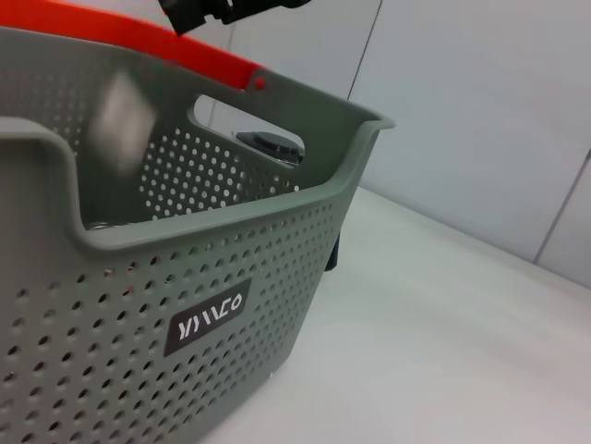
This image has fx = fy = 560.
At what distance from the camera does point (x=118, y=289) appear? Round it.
8 inches
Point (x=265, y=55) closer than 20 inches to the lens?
No
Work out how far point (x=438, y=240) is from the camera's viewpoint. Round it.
32 inches
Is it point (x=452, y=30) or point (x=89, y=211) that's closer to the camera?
Point (x=89, y=211)
